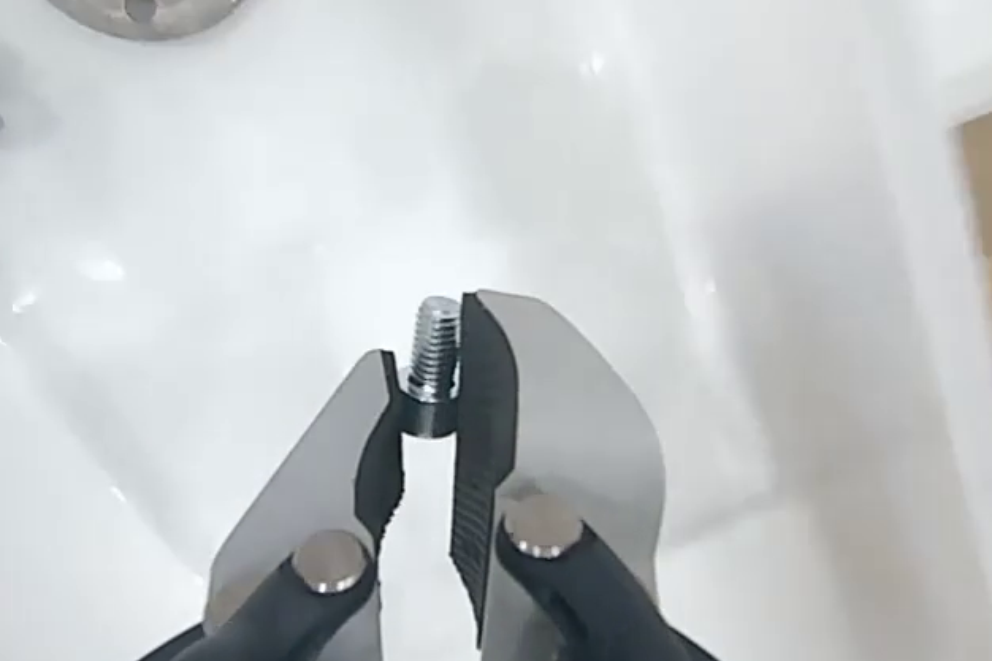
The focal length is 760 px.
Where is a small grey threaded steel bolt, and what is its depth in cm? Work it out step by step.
Pixel: (433, 344)
Edge pixels: (425, 438), (436, 294)
Span in pixels = √((436 − 425)² + (438 − 294)²) = 144 px
Physical span ≈ 2.3 cm
Depth = focal length × physical span / span in pixels = 760 × 2.3 / 144 = 12.1 cm
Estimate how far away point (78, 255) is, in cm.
19.0
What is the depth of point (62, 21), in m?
0.168
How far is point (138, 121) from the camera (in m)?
0.178
